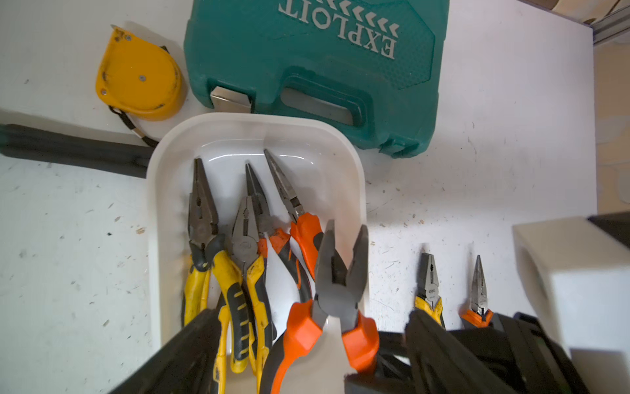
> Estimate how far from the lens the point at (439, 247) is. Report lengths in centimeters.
Roughly 30.0 cm.
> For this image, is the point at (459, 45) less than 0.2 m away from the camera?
No.
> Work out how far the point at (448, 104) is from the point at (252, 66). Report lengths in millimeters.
Roughly 274 mm.
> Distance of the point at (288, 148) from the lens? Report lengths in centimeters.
Roughly 22.6 cm.
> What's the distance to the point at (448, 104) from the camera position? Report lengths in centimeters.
Roughly 30.9 cm.
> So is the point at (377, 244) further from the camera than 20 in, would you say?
No.
